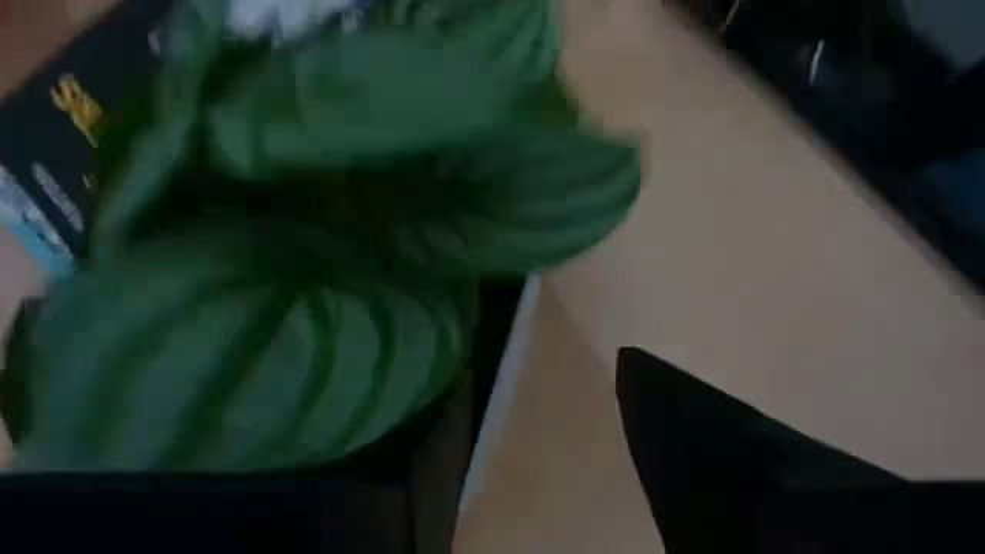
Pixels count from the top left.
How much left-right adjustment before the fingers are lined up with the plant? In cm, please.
5.4cm left.
